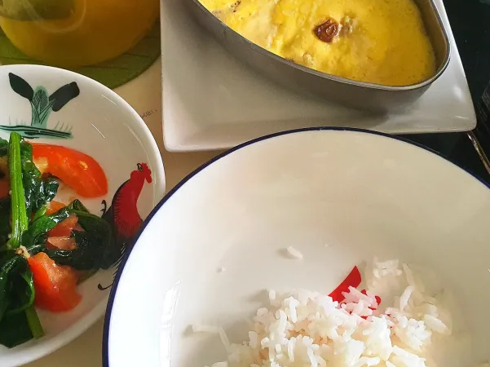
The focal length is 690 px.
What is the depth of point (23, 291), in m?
0.371
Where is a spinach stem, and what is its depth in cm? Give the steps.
Position in the image: (16, 191)
Opposite edges: (14, 132), (18, 246)
Apparent span = sqrt((18 - 14)^2 + (246 - 132)^2) = 114 px
Real span: about 6.3 cm
Depth = focal length * real span / apparent span = 690 * 6.3 / 114 = 38.1 cm
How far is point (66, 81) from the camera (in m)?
0.431
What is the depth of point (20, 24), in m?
0.456
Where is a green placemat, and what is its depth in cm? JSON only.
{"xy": [99, 71], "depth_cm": 47.8}
